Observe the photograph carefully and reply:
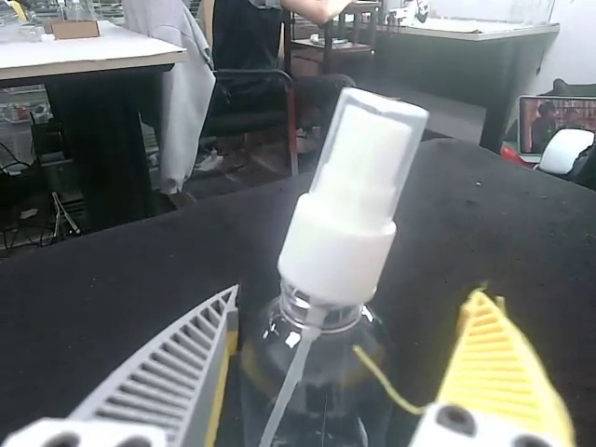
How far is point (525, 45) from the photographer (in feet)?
5.334

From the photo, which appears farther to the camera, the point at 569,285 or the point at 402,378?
the point at 569,285

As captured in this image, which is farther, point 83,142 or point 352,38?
point 352,38

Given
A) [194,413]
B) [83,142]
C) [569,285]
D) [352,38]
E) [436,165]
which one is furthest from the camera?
[352,38]

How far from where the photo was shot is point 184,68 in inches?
45.15

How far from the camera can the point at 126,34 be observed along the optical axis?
3.819 ft

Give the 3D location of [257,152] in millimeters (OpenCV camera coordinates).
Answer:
(-138, -306, 1961)

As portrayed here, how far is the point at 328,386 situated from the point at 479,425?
1.62 inches

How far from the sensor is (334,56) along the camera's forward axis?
1.692 m

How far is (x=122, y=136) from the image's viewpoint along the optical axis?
1.050 meters

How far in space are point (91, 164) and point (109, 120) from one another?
0.441ft

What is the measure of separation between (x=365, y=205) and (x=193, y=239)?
23.1 centimetres

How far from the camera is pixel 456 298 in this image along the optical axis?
0.255 m

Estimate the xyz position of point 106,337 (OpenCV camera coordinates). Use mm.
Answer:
(-96, 64, 227)

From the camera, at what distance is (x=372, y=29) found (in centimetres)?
168.3

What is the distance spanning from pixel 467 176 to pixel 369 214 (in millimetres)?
346

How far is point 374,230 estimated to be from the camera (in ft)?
0.312
